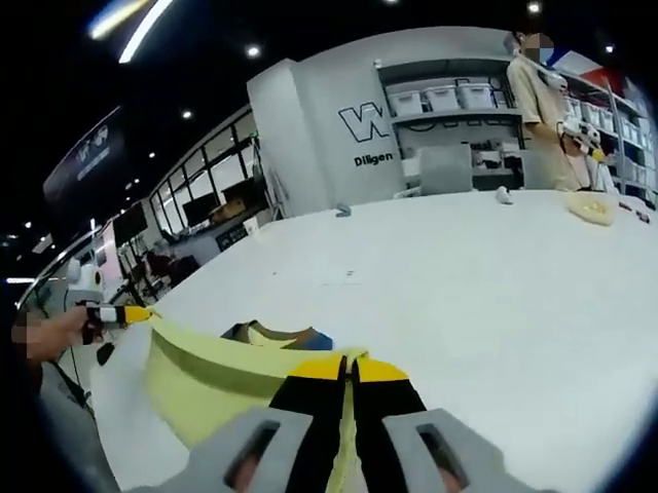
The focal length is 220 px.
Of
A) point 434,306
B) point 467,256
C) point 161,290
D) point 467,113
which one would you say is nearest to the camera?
point 434,306

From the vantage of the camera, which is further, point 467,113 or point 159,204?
point 159,204

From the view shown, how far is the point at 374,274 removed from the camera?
0.406 metres

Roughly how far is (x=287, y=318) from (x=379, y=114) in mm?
2550

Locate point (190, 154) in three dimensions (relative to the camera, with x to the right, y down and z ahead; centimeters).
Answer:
(-342.2, -235.5, 366.3)

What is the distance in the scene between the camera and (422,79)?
1681 mm

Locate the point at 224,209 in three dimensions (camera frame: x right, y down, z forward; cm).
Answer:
(-130.7, -54.9, 215.2)

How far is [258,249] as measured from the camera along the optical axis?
0.769m

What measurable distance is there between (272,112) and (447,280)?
9.296ft

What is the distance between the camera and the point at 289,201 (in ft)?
8.878

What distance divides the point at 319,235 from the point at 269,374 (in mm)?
599

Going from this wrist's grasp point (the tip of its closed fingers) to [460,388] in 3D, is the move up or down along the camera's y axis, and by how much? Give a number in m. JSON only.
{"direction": "down", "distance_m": 0.074}

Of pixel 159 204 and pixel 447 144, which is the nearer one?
pixel 447 144

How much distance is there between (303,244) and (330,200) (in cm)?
212.1

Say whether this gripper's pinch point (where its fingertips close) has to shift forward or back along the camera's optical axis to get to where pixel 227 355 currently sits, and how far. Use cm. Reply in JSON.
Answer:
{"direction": "forward", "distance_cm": 2.8}

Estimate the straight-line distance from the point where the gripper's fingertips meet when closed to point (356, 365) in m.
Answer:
0.029

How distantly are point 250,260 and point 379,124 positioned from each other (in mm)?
2279

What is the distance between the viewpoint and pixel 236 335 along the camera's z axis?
32.3cm

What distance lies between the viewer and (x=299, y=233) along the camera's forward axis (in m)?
0.806

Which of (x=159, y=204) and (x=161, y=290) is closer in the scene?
(x=161, y=290)

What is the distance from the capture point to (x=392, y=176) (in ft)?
7.944

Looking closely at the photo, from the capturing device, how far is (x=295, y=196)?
2653 mm

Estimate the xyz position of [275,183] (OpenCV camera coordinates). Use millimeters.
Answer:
(-819, -925, 2503)

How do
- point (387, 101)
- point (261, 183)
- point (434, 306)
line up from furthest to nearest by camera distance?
point (261, 183) > point (387, 101) > point (434, 306)

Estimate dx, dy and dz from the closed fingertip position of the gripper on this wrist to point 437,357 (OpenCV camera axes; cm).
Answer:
(9.6, 5.7, 8.0)

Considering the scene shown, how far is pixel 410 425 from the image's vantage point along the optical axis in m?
0.048

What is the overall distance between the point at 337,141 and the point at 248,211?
1.379 m
